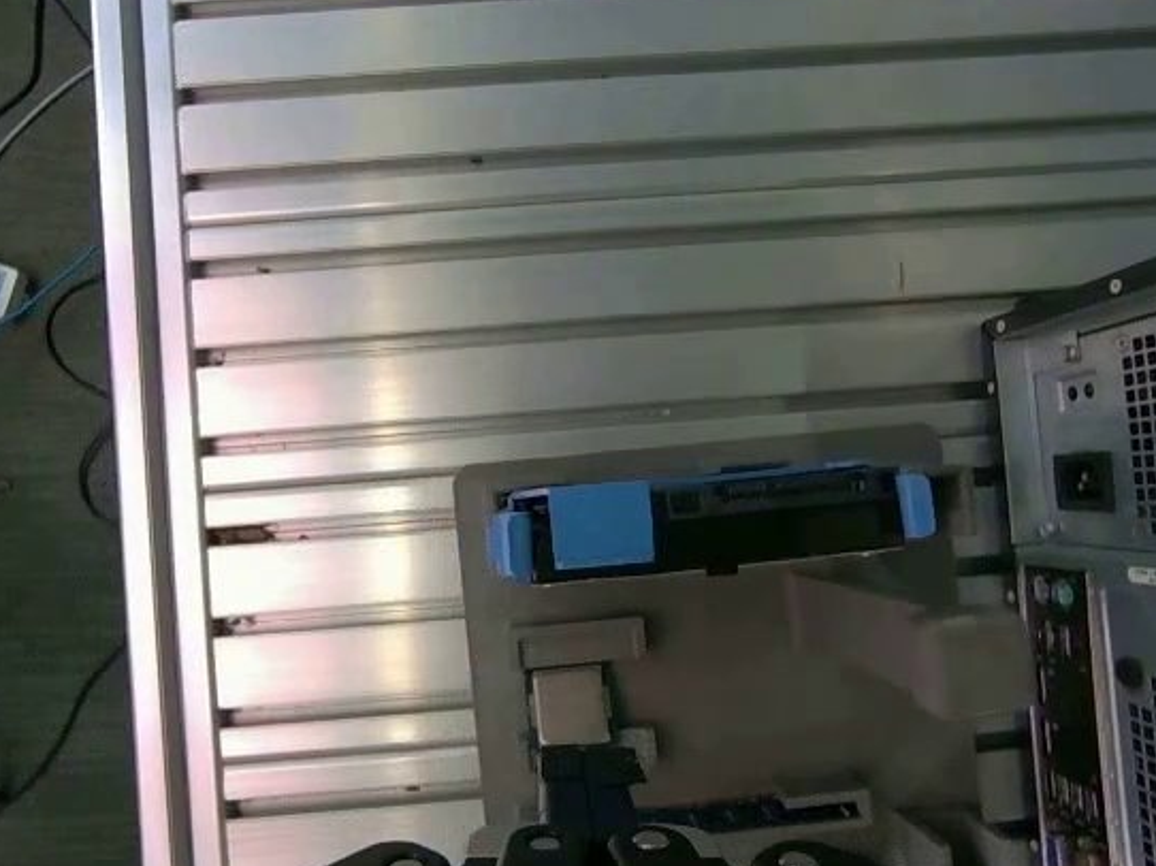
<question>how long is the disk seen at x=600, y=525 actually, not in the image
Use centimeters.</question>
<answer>~11.4 cm.</answer>
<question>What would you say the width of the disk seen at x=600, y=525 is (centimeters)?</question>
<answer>~2.5 cm.</answer>
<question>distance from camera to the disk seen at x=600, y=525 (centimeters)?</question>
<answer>~21.7 cm.</answer>
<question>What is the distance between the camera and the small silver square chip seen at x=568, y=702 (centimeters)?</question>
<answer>~35.7 cm.</answer>
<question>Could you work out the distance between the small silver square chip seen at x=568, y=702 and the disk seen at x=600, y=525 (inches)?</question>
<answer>~6.4 in.</answer>
